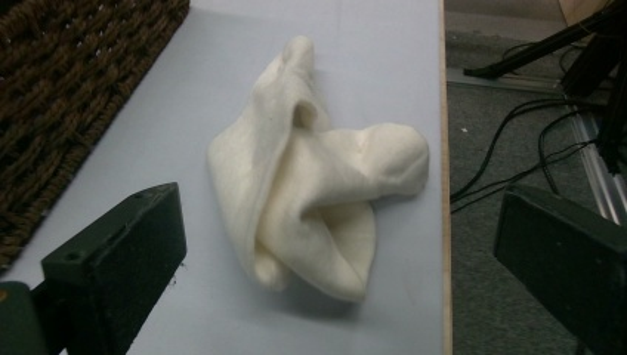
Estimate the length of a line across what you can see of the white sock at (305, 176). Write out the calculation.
Real size: about 9.7 cm
Endpoints: (232, 123), (374, 226)
Apparent size = sqrt((374 - 232)^2 + (226 - 123)^2) = 175 px
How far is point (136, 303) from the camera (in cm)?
6.8
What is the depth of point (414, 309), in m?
0.14
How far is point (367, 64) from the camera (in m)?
0.23
